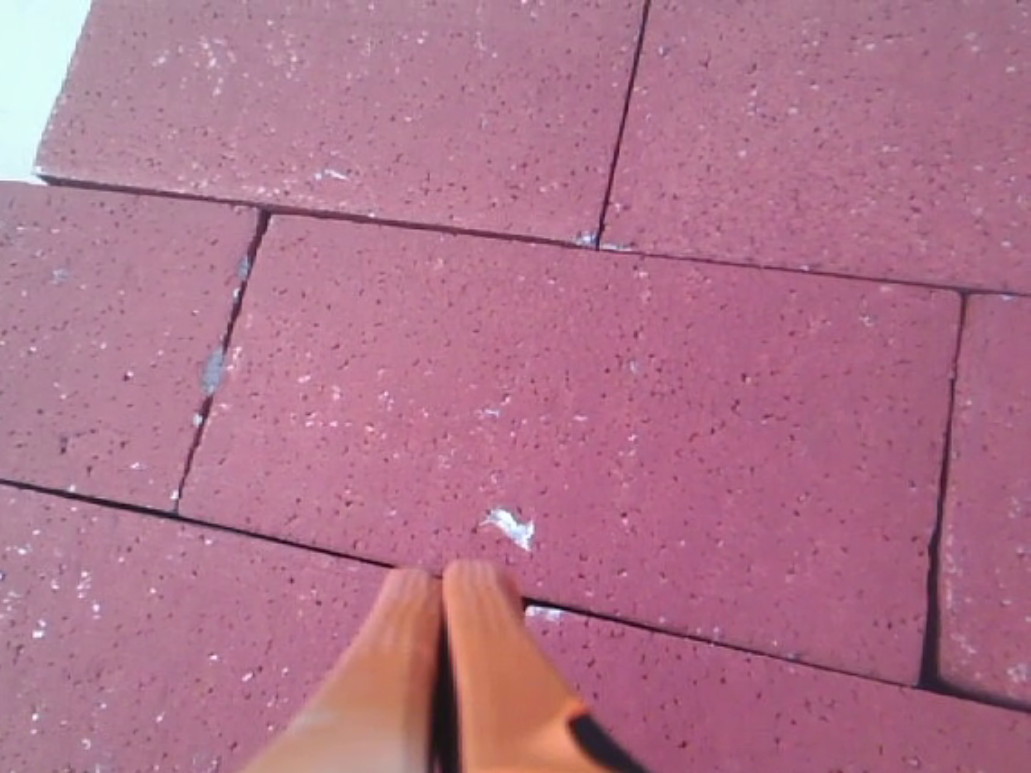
the red brick @ (712,437) aperture needed: 12 cm
the red brick @ (712,437) max extent: 23 cm
the red brick @ (712,437) camera range: 28 cm
